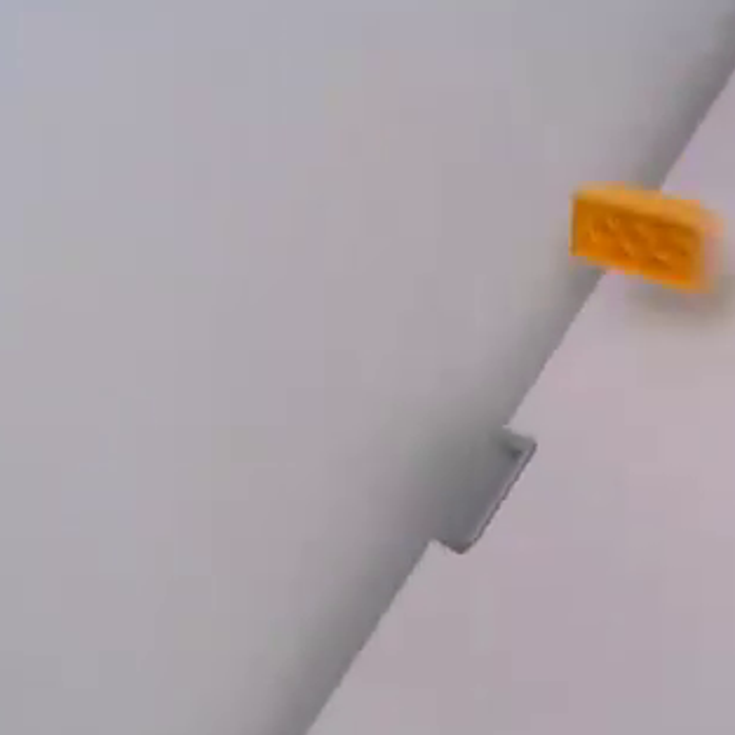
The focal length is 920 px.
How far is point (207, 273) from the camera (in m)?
0.418
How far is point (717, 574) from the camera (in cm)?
33.0
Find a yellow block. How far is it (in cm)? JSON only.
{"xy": [656, 235], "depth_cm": 42.6}
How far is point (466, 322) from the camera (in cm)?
48.2
